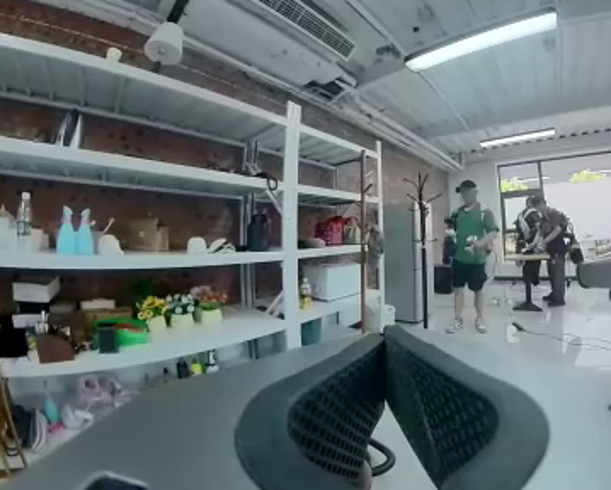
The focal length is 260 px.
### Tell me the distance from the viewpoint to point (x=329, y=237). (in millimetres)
about 2057 mm

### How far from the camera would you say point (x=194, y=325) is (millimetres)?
about 1527 mm

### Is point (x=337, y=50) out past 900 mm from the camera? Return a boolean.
true

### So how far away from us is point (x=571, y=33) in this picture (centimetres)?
about 100.2 cm

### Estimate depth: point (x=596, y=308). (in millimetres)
about 1958 mm

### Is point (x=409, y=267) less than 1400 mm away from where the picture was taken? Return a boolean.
false

